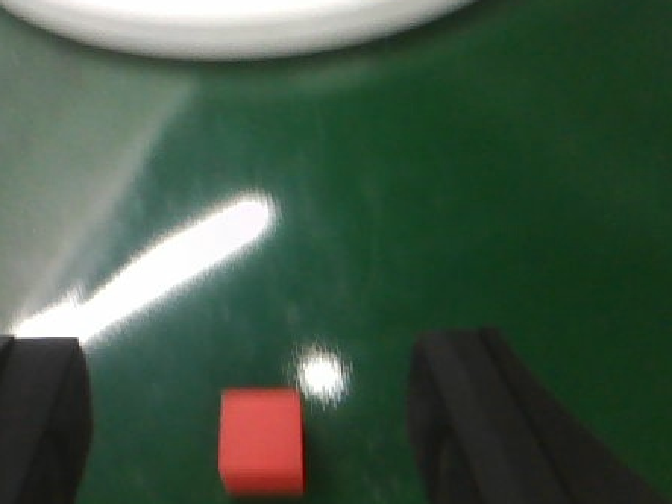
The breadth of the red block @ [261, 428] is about 3.6 centimetres.
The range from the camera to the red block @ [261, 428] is 32.8 centimetres.
